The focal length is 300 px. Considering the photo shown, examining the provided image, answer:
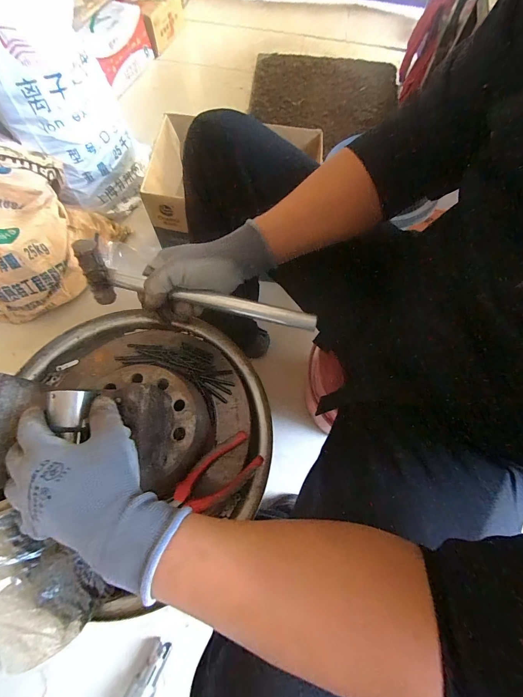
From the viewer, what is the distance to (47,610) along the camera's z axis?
0.313 metres

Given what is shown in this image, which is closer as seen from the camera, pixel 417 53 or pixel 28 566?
pixel 28 566

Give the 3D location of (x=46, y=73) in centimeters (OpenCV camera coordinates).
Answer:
(-46.1, -59.0, 64.5)

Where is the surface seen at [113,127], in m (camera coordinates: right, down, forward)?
(-0.404, -0.602, 0.823)

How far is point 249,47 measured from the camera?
51.93 inches

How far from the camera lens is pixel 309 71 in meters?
1.194

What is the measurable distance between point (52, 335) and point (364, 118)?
4.279 feet

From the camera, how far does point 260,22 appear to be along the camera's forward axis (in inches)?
52.77

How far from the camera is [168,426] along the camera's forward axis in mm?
372

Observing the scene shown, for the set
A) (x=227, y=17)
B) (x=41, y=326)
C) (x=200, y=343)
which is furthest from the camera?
(x=227, y=17)

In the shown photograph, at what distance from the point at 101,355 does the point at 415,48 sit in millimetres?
1248

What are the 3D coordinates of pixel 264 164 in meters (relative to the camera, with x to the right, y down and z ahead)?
(0.005, -0.303, 0.495)

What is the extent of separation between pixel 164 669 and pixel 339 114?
5.426 ft

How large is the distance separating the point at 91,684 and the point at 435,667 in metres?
0.722

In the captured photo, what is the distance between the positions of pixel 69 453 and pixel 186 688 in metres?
0.613

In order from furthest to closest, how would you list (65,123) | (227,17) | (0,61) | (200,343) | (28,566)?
(227,17), (65,123), (0,61), (200,343), (28,566)

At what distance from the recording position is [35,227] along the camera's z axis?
71.8 cm

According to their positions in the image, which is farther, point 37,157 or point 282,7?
point 282,7

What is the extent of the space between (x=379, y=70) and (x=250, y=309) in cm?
140.0

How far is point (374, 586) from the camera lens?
204 millimetres

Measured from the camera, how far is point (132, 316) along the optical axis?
1.563ft

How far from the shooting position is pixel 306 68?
120.1 centimetres

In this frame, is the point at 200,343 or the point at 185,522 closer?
the point at 185,522
